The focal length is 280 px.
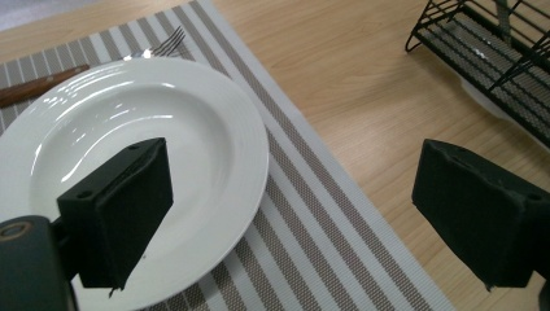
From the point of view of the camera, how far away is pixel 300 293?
20.4 cm

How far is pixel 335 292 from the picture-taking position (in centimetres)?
20.5

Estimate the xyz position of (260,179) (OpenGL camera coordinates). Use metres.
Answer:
(-0.011, -0.017, -0.207)

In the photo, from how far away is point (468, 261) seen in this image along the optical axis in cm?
7.5

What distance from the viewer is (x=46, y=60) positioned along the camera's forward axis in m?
0.308

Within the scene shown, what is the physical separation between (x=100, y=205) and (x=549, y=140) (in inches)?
12.56

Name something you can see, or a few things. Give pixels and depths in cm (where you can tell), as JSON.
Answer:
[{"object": "striped placemat", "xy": [311, 219], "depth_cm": 23.0}, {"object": "wood-handled fork", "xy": [156, 52]}, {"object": "rack", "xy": [492, 58], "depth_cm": 31.0}, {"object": "white plate", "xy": [143, 130], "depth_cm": 25.8}]

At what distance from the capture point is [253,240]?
0.221 m

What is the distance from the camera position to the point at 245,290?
0.204 meters

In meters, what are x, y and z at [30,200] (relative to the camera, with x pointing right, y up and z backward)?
(-0.180, -0.033, -0.205)

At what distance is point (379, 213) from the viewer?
23.4cm

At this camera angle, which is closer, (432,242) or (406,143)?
(432,242)

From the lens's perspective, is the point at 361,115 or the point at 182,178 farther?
the point at 361,115

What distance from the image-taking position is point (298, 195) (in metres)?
0.240

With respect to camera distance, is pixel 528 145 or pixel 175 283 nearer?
pixel 175 283

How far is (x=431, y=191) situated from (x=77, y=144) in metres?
0.269

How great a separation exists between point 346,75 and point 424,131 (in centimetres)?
9.9

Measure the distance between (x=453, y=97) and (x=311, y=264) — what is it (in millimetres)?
230
